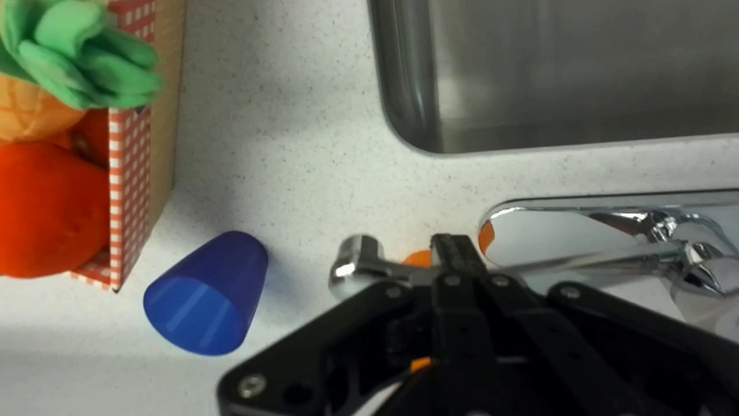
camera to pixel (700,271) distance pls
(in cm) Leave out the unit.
24.0
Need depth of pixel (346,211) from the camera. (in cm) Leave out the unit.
32.9
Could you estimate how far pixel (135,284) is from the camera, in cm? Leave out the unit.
41.5
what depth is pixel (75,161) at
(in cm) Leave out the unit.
24.4
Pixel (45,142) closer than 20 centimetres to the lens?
no
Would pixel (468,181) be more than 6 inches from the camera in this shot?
yes
